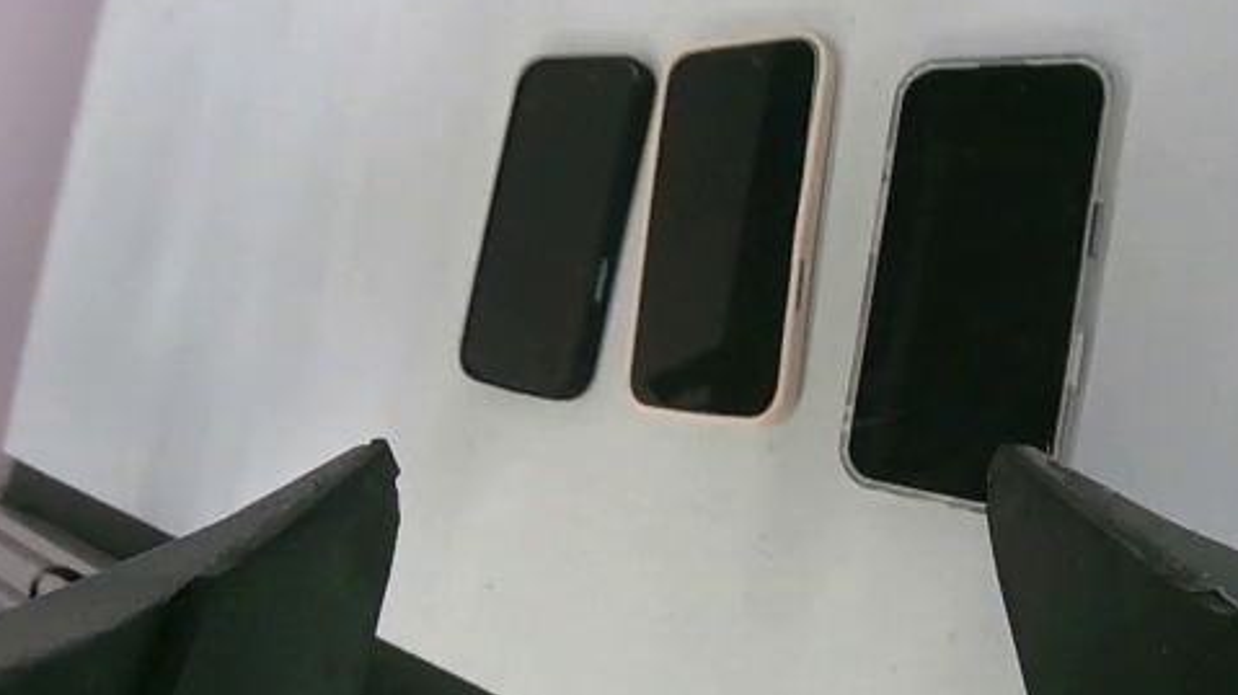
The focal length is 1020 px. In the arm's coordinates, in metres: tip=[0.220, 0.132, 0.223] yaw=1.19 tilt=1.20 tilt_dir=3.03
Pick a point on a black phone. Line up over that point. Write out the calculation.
Black phone: pixel (577, 125)
Going straight down, the gripper lands at: (1072, 526)
Error right in the image ≈ -0.190 m
Error up in the image ≈ 0.178 m
Image right, in the arm's axes = (cos(yaw), sin(yaw)) = (cos(1.19), sin(1.19)) = (0.372, 0.928)
Image up, in the arm's axes = (-sin(yaw), cos(yaw)) = (-0.928, 0.372)
Move = error right × image right + error up × image up = -0.190 × (0.372, 0.928) + 0.178 × (-0.928, 0.372) = (-0.236, -0.110) m
Target = tip + move = (0.220, 0.132) + (-0.236, -0.110) = (-0.016, 0.022) m
Length of the move = √((-0.236)² + (-0.110)²) = 0.260 m
Lined up before moving (within 0.02 m)? 0.260 ≥ 0.02, so no
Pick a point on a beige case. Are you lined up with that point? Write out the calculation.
Beige case: pixel (797, 324)
Going straight down, the gripper lands at: (1072, 526)
Error right in the image ≈ -0.090 m
Error up in the image ≈ 0.076 m
Image right, in the arm's axes = (cos(yaw), sin(yaw)) = (cos(1.19), sin(1.19)) = (0.372, 0.928)
Image up, in the arm's axes = (-sin(yaw), cos(yaw)) = (-0.928, 0.372)
Move = error right × image right + error up × image up = -0.090 × (0.372, 0.928) + 0.076 × (-0.928, 0.372) = (-0.104, -0.055) m
Target = tip + move = (0.220, 0.132) + (-0.104, -0.055) = (0.116, 0.077) m
Length of the move = √((-0.104)² + (-0.055)²) = 0.118 m
Lined up (within 0.02 m)? 0.118 ≥ 0.02, so no
